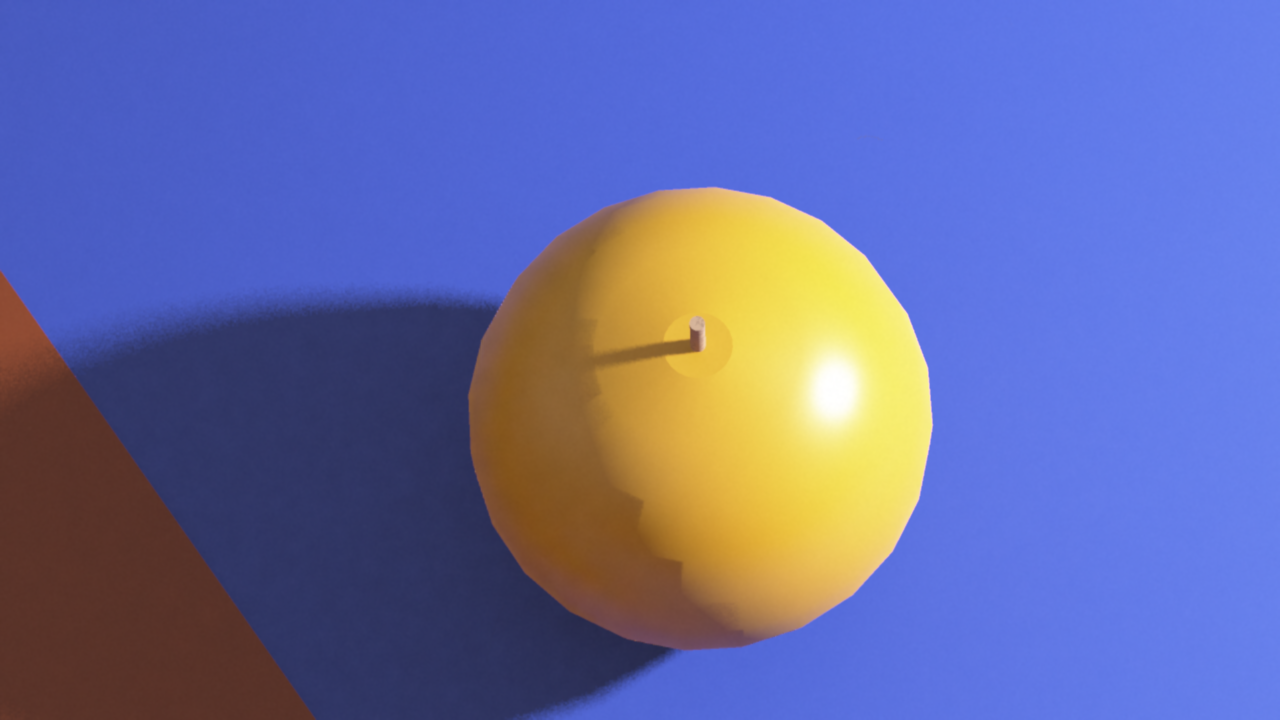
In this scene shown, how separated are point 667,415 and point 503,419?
3.2 cm

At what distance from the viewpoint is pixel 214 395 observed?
69.9 cm

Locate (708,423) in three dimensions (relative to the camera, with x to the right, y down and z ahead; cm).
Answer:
(1.1, 1.0, 61.8)

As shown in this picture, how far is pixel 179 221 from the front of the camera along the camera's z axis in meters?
0.71

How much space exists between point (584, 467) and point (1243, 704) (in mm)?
136

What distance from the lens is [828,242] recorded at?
641mm

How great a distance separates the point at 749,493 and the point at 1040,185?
12.1cm

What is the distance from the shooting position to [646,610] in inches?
24.93

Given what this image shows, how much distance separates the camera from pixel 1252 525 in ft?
2.25

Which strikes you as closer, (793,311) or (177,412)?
(793,311)

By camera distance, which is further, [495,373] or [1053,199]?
[1053,199]

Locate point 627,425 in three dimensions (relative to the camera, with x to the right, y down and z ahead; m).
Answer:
(-0.002, 0.011, 0.619)

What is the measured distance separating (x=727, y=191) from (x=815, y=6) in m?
0.08

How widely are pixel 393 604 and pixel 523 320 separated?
7.5 cm

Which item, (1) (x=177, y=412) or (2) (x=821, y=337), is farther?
(1) (x=177, y=412)

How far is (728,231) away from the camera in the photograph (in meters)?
0.63

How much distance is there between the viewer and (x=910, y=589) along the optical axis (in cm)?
68.3

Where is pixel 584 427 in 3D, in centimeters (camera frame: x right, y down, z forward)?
(-0.9, 1.1, 62.2)

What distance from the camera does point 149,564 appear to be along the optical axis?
687 millimetres

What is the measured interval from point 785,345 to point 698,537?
0.04m

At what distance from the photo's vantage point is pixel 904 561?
68.4 centimetres
